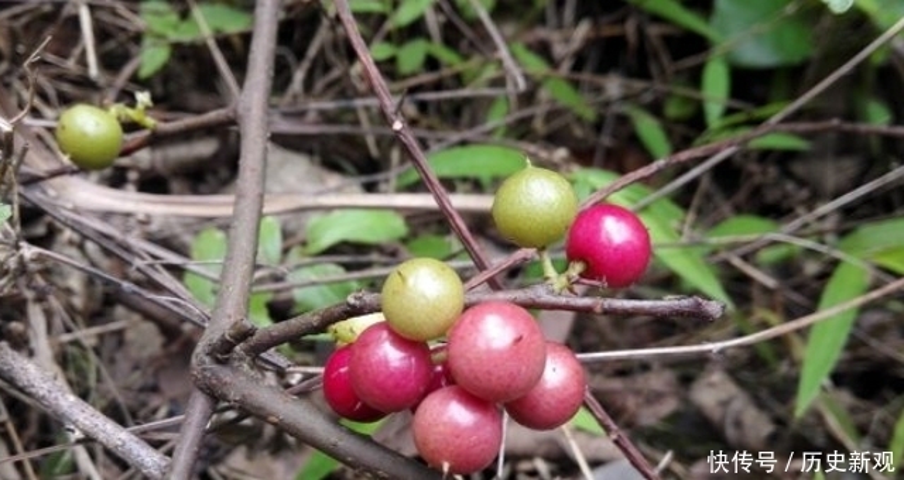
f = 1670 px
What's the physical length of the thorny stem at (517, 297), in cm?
5.3
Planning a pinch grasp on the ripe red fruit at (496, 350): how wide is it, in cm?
1.1
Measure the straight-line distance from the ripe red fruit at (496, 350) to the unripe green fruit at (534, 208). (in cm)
2.2
